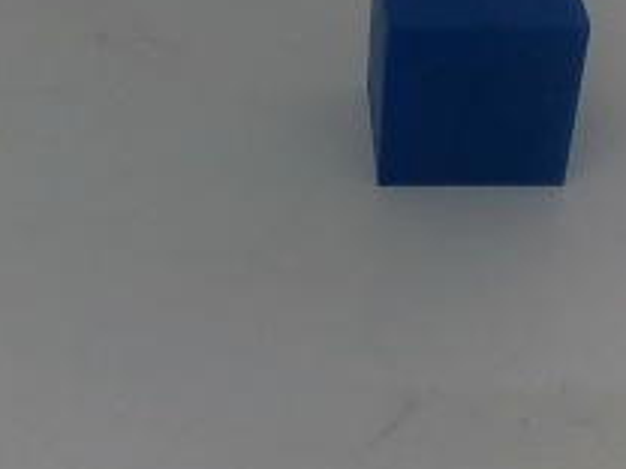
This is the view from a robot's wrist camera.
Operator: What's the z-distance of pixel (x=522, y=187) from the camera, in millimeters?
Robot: 375 millimeters
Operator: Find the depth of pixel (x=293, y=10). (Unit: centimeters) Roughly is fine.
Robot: 44 centimeters
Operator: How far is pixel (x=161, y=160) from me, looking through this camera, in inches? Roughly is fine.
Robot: 15 inches
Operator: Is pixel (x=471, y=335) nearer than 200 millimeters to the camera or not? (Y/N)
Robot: N
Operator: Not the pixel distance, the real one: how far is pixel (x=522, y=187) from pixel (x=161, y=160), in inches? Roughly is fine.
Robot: 4 inches
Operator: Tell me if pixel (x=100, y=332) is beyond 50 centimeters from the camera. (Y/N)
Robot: N
